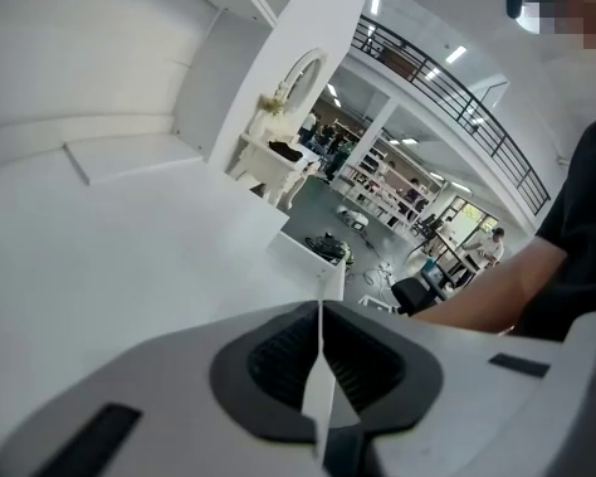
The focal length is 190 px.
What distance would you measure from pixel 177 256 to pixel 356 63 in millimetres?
4396

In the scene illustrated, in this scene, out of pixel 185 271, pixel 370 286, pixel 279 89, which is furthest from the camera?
pixel 370 286

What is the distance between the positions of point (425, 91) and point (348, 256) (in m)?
4.01

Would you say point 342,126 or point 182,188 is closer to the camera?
point 182,188

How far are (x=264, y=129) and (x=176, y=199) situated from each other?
3.231 ft

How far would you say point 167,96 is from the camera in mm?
491

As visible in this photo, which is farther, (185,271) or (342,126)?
(342,126)

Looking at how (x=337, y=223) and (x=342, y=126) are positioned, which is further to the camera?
(x=342, y=126)

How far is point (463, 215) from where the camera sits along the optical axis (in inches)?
187.66

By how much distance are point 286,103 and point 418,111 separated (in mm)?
3167

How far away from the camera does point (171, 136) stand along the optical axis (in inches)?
23.02

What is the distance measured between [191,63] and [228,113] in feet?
0.84

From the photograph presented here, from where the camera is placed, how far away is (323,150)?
465.7 centimetres

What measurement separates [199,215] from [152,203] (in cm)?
11.3

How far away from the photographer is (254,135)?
1.15 m

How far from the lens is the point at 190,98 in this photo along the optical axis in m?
0.53

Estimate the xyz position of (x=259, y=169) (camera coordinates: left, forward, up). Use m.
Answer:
(0.269, 1.235, 0.468)

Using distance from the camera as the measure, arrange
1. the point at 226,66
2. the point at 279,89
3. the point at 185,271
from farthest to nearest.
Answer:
the point at 279,89, the point at 226,66, the point at 185,271

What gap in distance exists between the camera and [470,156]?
2944 mm

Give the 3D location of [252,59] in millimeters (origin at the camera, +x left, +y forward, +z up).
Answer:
(155, 424, 534)

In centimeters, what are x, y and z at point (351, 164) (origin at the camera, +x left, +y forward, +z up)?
(-114.0, 374.9, 158.7)

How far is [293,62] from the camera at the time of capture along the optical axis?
959mm

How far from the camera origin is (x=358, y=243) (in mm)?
2806
